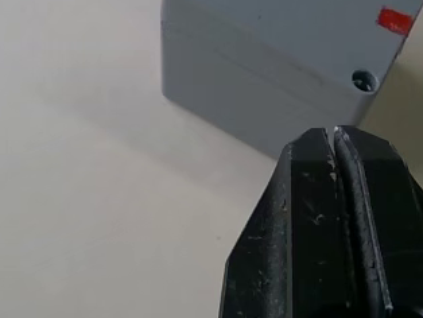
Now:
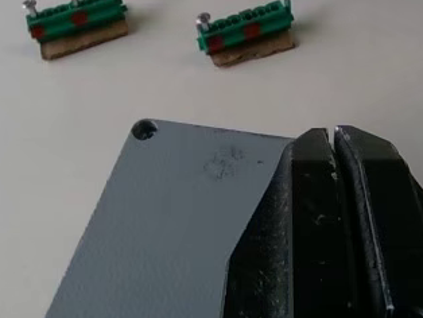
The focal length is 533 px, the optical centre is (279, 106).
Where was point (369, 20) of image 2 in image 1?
out of view
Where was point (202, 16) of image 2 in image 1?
out of view
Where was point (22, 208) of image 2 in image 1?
out of view
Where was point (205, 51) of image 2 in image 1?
out of view
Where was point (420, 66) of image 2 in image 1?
out of view
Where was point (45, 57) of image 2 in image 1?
out of view
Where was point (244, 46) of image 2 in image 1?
out of view
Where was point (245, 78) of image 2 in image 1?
out of view
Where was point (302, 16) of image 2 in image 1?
out of view
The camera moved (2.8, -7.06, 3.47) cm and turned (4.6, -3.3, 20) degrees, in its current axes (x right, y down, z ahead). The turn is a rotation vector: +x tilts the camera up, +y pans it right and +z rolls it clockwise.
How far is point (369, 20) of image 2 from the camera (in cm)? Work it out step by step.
Same point in image 1: out of view, so can't triangulate
Estimated depth ≈ 27.1 cm
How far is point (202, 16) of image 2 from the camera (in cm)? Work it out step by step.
Same point in image 1: out of view, so can't triangulate
Estimated depth ≈ 24.5 cm
